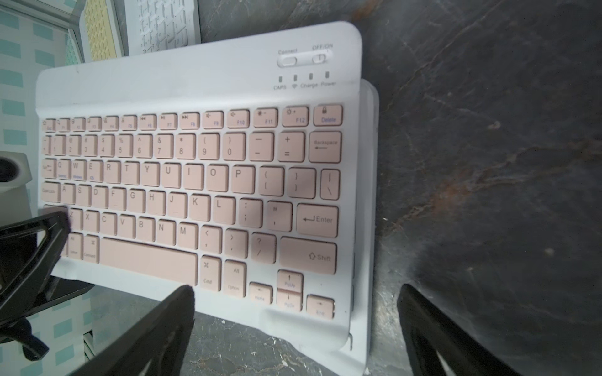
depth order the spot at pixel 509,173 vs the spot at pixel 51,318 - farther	The spot at pixel 51,318
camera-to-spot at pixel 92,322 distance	0.49 m
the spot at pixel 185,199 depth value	0.13 m
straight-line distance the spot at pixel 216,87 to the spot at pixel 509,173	0.14 m
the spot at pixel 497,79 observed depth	0.09 m
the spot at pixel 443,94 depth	0.10 m
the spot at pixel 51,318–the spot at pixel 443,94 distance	0.83 m
